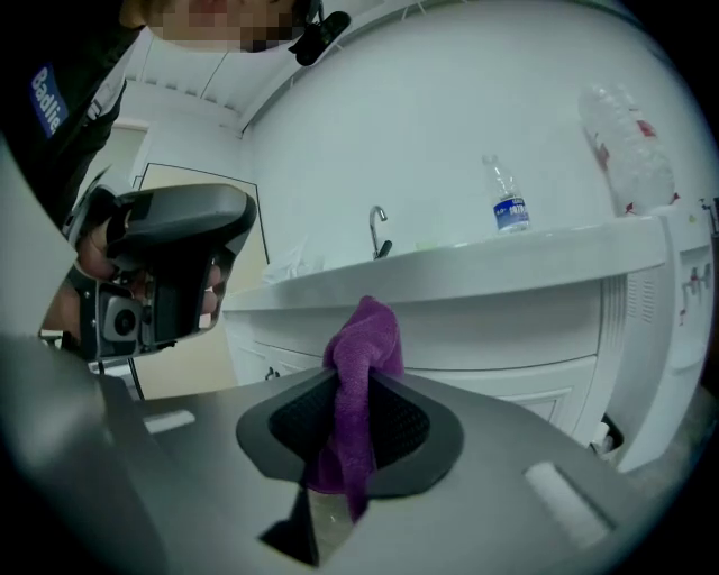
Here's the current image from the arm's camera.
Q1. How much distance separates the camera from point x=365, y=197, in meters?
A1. 0.746 meters

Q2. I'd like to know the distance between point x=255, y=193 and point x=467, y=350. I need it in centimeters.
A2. 170.6 centimeters

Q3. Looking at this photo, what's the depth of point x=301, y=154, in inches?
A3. 37.0 inches

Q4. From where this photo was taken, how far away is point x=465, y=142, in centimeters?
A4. 49.6 centimeters

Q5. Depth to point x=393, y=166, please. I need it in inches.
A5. 26.0 inches

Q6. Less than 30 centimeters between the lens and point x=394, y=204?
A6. no

